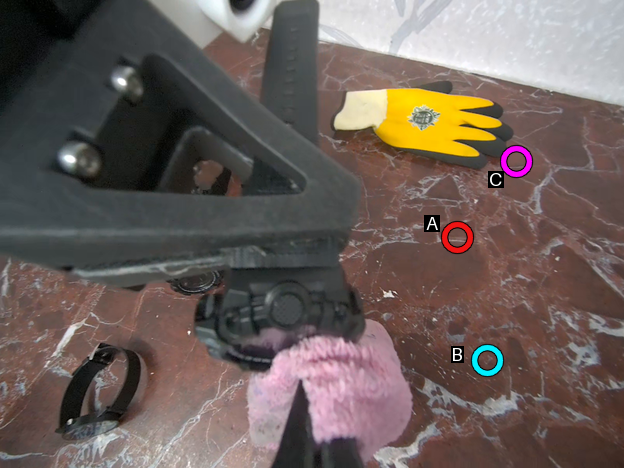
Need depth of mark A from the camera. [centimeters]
31.5 centimeters
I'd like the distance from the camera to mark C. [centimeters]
35.6 centimeters
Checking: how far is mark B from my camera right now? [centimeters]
25.6 centimeters
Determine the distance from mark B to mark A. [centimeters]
12.7 centimeters
